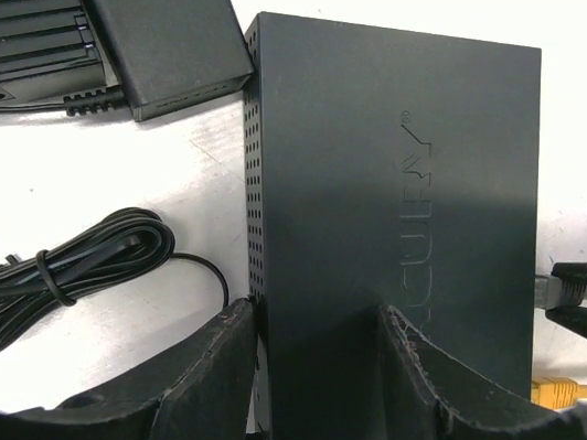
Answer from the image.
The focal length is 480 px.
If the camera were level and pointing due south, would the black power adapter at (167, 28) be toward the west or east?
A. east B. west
A

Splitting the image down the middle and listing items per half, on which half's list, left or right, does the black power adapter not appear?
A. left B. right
B

